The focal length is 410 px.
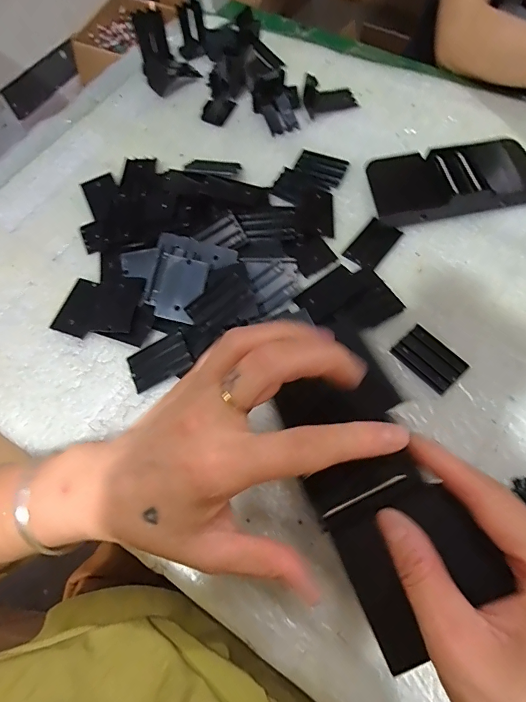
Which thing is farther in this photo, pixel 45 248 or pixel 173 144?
pixel 173 144

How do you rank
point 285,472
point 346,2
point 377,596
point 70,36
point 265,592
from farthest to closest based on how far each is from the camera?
point 346,2 → point 70,36 → point 265,592 → point 377,596 → point 285,472

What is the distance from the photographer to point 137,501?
18.7 centimetres

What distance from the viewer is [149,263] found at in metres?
0.373

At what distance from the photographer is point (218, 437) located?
0.177 metres

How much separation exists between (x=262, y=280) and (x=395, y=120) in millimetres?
255

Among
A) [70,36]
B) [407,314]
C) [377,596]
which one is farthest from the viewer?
[70,36]

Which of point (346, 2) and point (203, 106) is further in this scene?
point (346, 2)

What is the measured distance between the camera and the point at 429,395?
1.083 ft

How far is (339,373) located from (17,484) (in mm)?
188

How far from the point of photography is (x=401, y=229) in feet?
1.282

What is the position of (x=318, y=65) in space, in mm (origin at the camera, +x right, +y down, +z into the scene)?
(67, -346, 500)

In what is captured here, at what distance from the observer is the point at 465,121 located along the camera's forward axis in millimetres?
457

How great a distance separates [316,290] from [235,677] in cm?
30.6

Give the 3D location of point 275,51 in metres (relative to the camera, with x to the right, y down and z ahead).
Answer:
(0.016, -0.369, 0.509)

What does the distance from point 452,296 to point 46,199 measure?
42.1 centimetres

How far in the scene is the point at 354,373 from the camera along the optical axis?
0.186 metres

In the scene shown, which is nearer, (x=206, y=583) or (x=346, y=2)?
(x=206, y=583)

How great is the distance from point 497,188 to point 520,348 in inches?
5.89

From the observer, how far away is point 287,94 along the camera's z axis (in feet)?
1.518

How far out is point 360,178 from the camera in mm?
421

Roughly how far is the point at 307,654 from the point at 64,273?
0.375m

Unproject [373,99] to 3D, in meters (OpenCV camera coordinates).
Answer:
(0.125, -0.283, 0.465)
